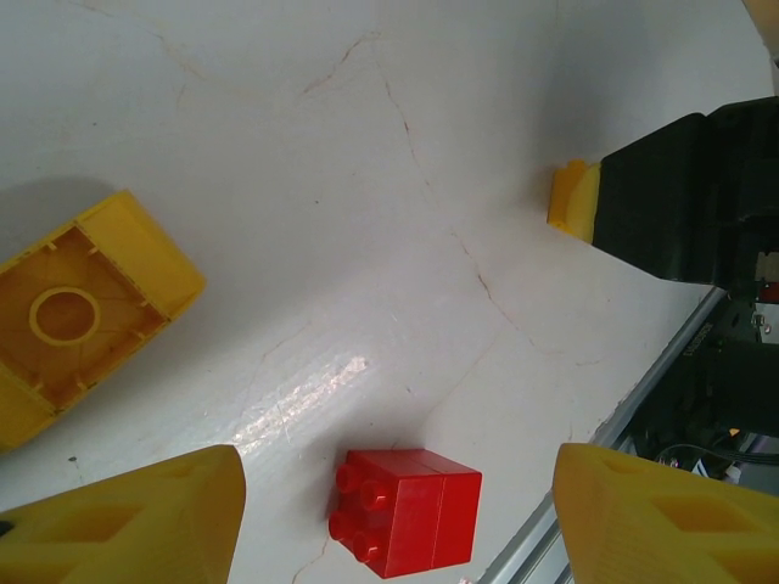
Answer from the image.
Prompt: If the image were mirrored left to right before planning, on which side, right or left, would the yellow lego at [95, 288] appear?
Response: right

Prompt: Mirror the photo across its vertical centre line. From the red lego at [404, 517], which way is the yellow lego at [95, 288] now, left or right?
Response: right

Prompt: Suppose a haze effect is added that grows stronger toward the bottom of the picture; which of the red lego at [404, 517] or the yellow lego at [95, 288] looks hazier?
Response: the red lego

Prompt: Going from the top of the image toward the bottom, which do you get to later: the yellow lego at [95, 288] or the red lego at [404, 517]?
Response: the red lego

